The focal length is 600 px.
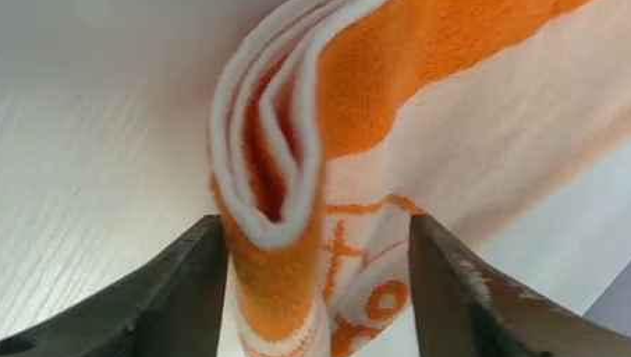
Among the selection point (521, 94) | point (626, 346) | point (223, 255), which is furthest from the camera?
point (521, 94)

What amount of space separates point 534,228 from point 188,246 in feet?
1.135

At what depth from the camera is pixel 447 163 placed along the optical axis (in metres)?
0.256

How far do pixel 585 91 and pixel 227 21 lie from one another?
0.660ft

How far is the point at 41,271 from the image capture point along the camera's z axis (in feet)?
0.603

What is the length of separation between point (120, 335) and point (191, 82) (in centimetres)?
10.5

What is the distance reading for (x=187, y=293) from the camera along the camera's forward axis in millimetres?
101

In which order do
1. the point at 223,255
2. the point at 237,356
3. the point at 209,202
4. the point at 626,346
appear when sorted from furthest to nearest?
1. the point at 237,356
2. the point at 209,202
3. the point at 223,255
4. the point at 626,346

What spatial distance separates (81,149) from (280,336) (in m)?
0.077

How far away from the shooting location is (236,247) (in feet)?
0.503

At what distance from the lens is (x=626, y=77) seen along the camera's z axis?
308mm

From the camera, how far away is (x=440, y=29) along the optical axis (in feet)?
0.629

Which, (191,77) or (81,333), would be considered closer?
(81,333)

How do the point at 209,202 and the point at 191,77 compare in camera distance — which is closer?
the point at 191,77

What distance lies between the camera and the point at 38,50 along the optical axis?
140mm

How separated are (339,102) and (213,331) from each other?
0.255ft

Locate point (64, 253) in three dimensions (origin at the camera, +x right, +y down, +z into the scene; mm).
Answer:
(-76, 22, 184)

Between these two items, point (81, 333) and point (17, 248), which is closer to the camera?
point (81, 333)

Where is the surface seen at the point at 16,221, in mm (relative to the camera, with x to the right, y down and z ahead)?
(-82, 12, 167)

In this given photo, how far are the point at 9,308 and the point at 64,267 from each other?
0.020 meters

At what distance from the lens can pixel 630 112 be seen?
0.333 m

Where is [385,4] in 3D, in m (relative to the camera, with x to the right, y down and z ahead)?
(0.020, -0.051, 0.174)

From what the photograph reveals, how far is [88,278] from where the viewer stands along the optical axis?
19.7cm
